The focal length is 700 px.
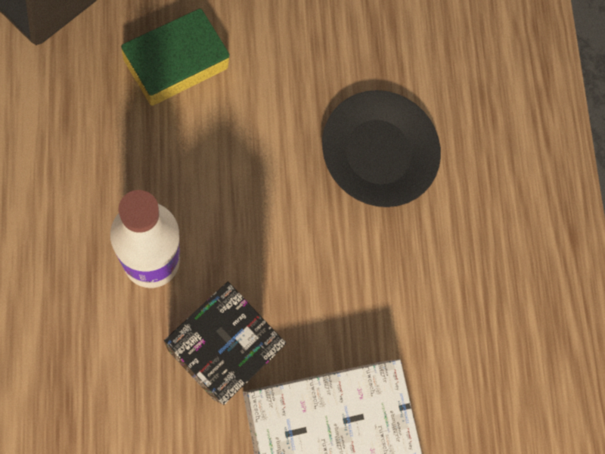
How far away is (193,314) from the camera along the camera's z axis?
1.842 ft

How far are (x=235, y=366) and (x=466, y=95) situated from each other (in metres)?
0.48

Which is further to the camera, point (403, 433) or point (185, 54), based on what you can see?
point (185, 54)

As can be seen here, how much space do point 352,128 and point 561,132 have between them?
269mm

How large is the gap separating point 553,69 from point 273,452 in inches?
23.08

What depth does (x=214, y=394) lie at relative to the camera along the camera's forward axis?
21.70 inches

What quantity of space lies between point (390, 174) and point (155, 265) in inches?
12.68

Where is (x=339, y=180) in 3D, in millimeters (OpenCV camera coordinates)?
(42, -53, 794)

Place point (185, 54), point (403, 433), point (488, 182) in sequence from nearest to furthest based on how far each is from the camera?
point (403, 433) < point (185, 54) < point (488, 182)

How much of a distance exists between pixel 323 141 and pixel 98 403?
371mm

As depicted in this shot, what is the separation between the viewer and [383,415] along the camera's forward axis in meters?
0.70

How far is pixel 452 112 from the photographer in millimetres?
856

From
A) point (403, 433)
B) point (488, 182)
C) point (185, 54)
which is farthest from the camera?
point (488, 182)

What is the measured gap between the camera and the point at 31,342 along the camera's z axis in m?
0.72

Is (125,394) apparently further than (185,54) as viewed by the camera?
No

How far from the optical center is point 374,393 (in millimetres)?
703

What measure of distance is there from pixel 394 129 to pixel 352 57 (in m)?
0.10

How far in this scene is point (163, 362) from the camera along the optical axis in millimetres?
737

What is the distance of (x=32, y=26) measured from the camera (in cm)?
72.0

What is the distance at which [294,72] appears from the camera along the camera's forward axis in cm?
83.3

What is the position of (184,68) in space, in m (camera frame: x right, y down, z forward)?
(-0.131, -0.175, 0.773)

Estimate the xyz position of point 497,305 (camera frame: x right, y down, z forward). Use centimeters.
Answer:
(22.6, 9.1, 81.2)
